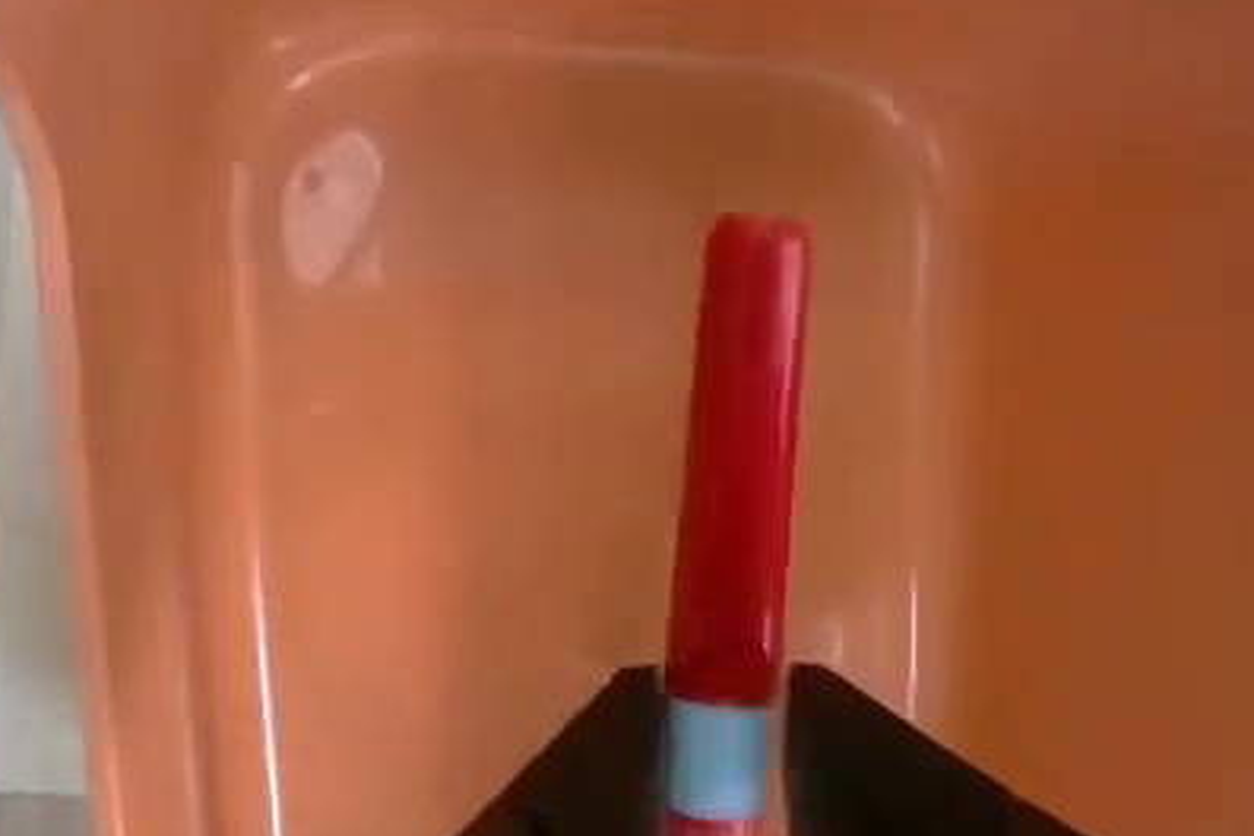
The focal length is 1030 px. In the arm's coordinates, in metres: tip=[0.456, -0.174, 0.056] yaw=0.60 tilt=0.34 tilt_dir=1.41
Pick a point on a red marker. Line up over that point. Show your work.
Red marker: at (723, 666)
Where the gripper would land: (623, 612)
Error right in the picture ≈ -0.006 m, ignoring height (the point only appears right of the landing spot because of the viewpoint)
Error up in the picture ≈ 0.008 m, ignoring height (the point only appears below the landing spot because of the viewpoint)
Picture right, in the arm's axes = (cos(yaw), sin(yaw)) = (cos(0.60), sin(0.60)) = (0.825, 0.565)
Picture up, in the arm's axes = (-sin(yaw), cos(yaw)) = (-0.565, 0.825)
Move = error right * picture right + error up * picture up = -0.006 * (0.825, 0.565) + 0.008 * (-0.565, 0.825) = (-0.009, 0.003) m
New position = tip + move = (0.456, -0.174) + (-0.009, 0.003) = (0.447, -0.171) m
Length of the move = sqrt((-0.009)^2 + 0.003^2) = 0.009 m
Lined up before moving (within 0.02 m)? 0.009 < 0.02, so yes
